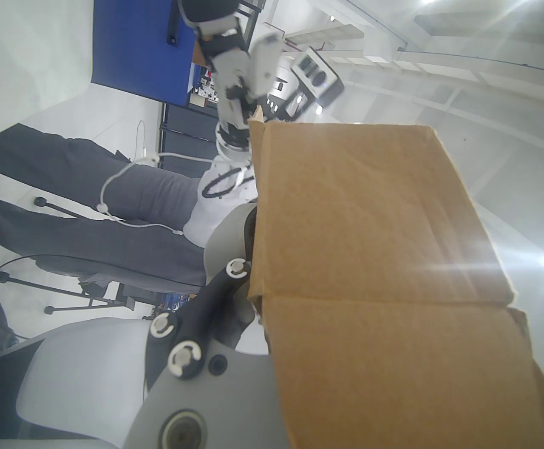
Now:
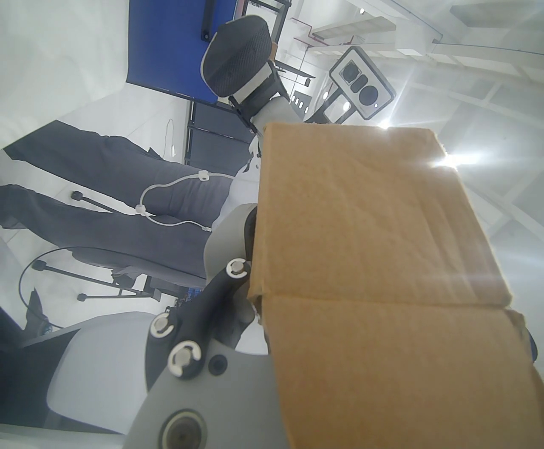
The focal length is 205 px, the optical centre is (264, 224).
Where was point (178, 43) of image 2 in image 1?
[145, 46]
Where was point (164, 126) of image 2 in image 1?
[134, 128]
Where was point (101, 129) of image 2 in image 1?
[66, 132]
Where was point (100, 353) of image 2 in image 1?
[68, 360]
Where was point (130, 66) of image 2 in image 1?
[94, 67]
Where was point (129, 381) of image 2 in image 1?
[100, 385]
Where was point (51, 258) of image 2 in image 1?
[14, 269]
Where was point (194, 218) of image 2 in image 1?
[164, 221]
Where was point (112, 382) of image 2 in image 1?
[82, 387]
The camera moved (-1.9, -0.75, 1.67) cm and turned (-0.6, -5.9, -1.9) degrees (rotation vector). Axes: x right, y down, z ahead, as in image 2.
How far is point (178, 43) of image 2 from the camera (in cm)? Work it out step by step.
Match in image 1: (145, 46)
Lens distortion: too large to triangulate
Depth ≈ 46.1 cm
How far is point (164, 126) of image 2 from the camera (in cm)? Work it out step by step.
Match in image 1: (134, 128)
Lens distortion: small
With the camera's turn undone = (134, 128) rotated by (0.6, 5.9, 1.9) degrees = (164, 127)
Parallax in y = 127 − 126 = 1 px, too small to triangulate
Depth ≈ 262.3 cm
